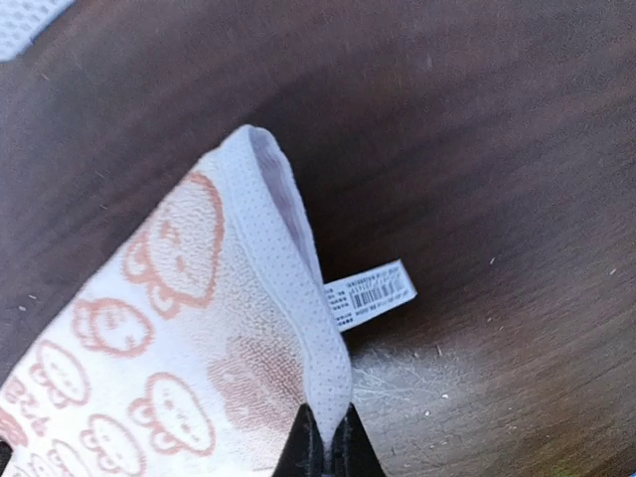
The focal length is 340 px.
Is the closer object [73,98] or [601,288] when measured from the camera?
[601,288]

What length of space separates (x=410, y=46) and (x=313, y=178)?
0.229 feet

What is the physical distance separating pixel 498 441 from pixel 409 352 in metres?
0.073

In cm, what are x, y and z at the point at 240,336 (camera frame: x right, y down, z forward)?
(-3.0, 3.7, 11.8)

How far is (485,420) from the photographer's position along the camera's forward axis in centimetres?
13.0

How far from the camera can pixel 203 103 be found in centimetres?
13.7

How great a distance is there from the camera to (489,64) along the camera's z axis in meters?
0.117

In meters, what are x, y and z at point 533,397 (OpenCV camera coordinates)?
(0.100, 0.076, 0.126)

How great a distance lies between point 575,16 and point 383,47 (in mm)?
103

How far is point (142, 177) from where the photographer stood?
0.474 ft

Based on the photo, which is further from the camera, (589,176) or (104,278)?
(104,278)

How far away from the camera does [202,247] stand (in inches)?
4.66

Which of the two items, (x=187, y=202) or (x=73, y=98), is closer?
(x=187, y=202)

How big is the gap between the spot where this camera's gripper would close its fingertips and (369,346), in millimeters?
47

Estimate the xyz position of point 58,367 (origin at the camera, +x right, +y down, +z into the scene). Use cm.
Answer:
(-15.3, 7.6, 14.3)

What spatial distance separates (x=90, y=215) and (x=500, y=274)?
20.1cm

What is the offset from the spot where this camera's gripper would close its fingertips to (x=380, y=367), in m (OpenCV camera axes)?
(0.023, 0.001, 0.043)

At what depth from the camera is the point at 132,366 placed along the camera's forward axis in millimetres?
132

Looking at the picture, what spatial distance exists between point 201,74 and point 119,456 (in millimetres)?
206

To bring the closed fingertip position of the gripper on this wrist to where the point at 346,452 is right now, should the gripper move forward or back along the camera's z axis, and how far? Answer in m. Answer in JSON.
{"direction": "back", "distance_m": 0.027}

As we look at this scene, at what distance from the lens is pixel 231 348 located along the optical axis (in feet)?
0.392

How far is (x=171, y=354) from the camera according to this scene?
0.126 m

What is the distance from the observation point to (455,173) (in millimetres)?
124

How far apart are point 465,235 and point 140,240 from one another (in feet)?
0.444

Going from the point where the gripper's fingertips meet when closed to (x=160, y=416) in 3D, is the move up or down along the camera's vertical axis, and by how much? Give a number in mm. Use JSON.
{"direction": "down", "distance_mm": 29}
